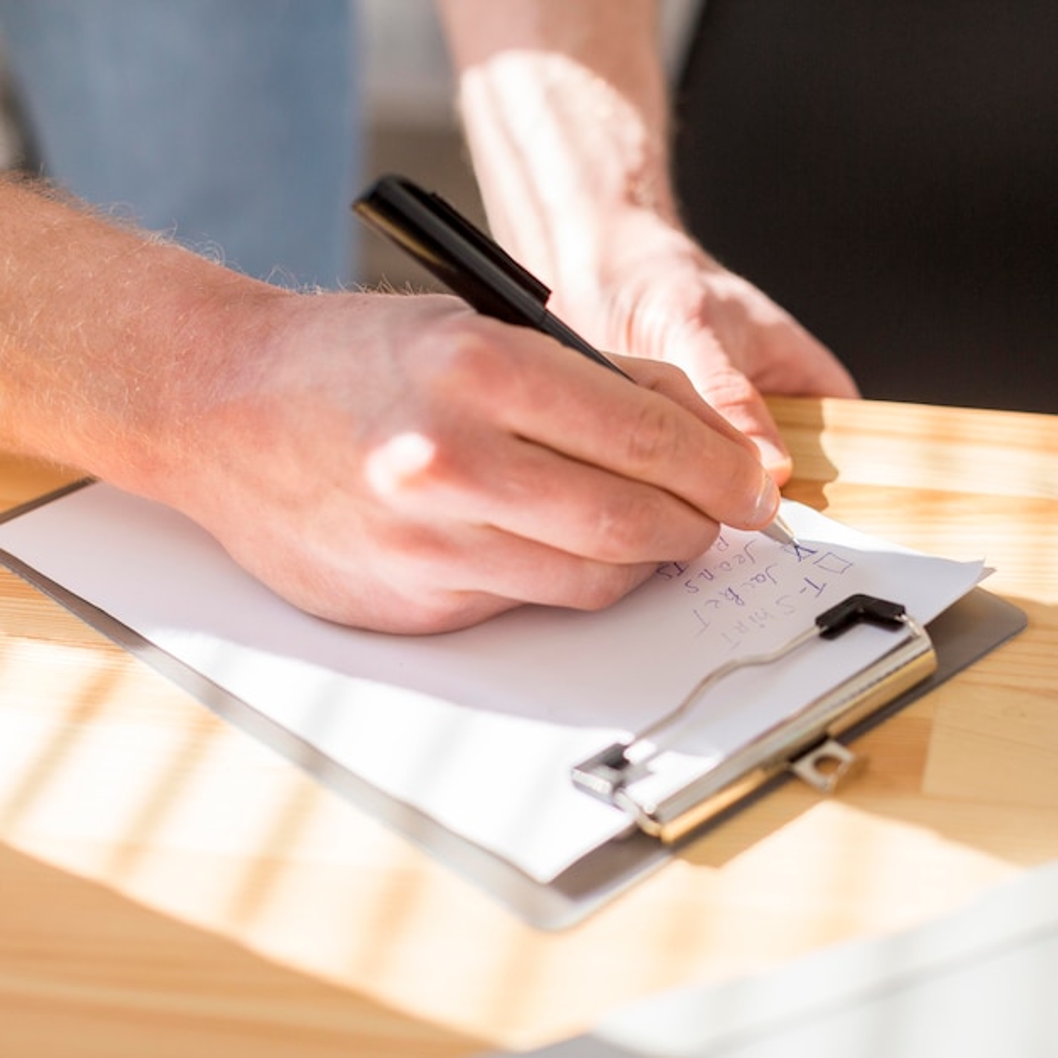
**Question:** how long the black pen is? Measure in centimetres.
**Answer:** 13.5 centimetres

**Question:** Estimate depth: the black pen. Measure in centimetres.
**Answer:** 54.0 centimetres

